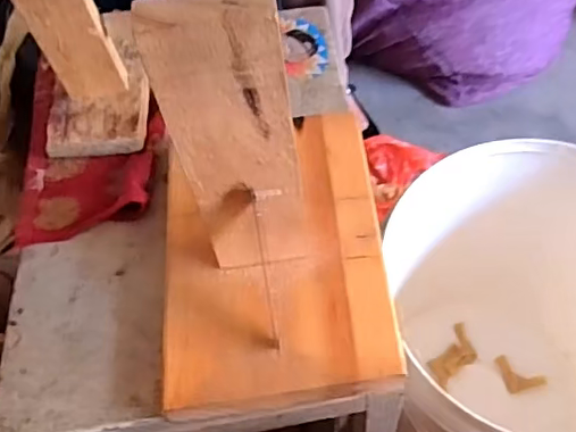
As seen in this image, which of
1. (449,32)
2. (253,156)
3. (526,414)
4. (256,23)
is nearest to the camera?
(256,23)

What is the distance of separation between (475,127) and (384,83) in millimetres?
180

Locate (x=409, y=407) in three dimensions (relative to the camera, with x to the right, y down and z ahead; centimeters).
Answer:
(10.0, 15.8, 52.4)

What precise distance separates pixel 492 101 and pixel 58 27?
0.859 m

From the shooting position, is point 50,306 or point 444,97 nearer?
point 50,306

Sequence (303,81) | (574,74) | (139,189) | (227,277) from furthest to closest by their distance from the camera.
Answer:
(574,74), (303,81), (139,189), (227,277)

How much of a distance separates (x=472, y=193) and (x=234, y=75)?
0.406 m

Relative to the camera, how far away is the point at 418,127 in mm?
1079

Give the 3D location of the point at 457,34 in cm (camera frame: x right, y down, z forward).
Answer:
(27.1, -29.0, 101.6)

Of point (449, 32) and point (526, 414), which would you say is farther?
point (449, 32)

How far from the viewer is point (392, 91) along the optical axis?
112.5 centimetres

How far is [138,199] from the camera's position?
17.89 inches

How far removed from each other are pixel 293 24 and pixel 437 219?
23.0cm

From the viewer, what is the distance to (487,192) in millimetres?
633

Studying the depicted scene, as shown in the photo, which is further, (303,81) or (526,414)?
(526,414)

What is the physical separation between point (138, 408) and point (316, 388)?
0.112 m

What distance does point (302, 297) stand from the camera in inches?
15.66

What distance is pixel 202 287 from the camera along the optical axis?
407 millimetres

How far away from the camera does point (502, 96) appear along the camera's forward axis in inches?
44.54

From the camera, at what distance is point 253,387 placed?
37.5 centimetres

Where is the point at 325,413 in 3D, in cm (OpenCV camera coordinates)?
(2.5, 13.2, 43.1)

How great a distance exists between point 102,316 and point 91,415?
66 mm

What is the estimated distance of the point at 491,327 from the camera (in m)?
0.859
